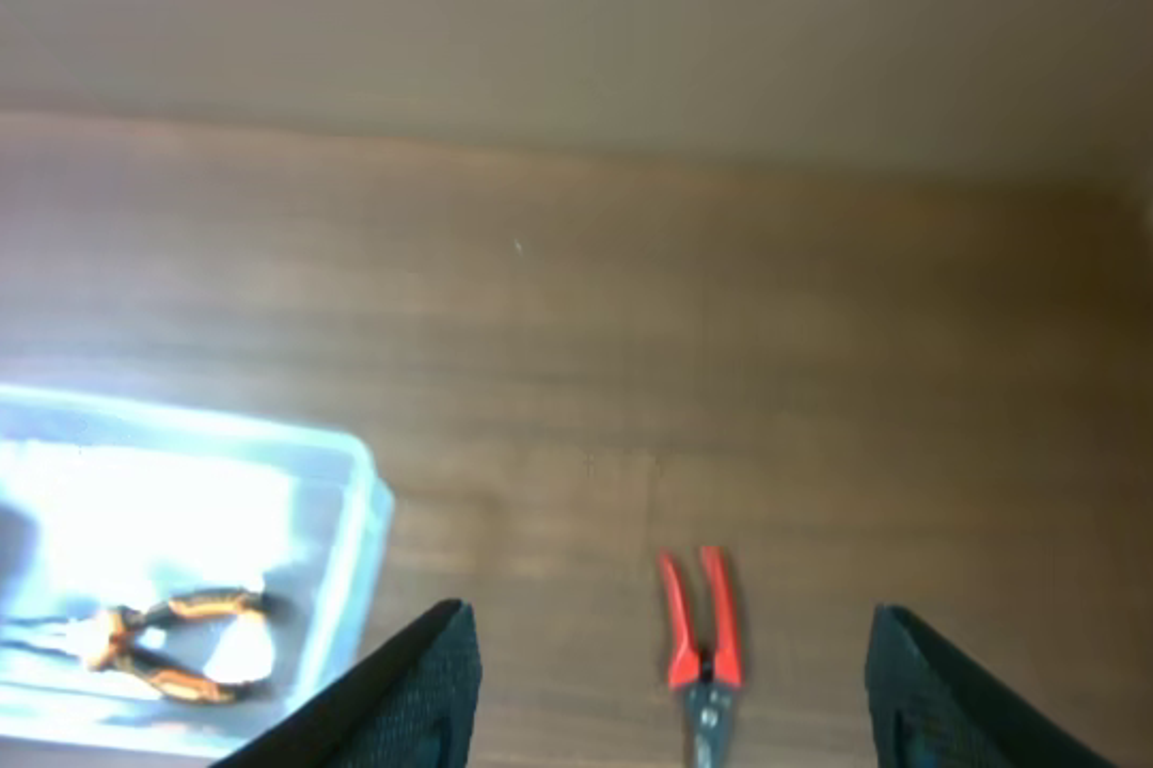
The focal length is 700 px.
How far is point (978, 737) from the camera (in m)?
0.06
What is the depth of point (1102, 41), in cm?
52.4
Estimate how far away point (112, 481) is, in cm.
49.9
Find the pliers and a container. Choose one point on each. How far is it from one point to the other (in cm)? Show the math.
Pliers: pixel (707, 668), depth ≈ 48.5 cm
Container: pixel (165, 502), depth ≈ 49.7 cm
Gap across the image ≈ 40.9 cm
Depth gap = 49.7 - 48.5 = 1.2 cm
Distance = sqrt(gap across the image^2 + depth gap^2) = sqrt(40.9^2 + 1.2^2) = 40.9 cm
